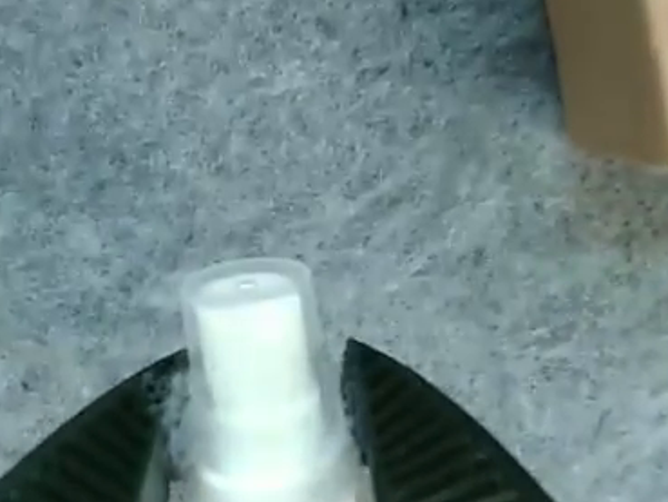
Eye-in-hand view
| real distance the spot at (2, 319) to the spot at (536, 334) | 10.2 centimetres |
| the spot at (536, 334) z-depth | 15.9 centimetres |
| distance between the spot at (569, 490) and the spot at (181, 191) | 9.6 centimetres |
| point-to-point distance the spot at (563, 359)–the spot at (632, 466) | 2.7 centimetres |
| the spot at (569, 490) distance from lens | 16.7 centimetres |
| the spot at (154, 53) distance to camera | 14.2 centimetres |
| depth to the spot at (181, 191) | 14.8 centimetres |
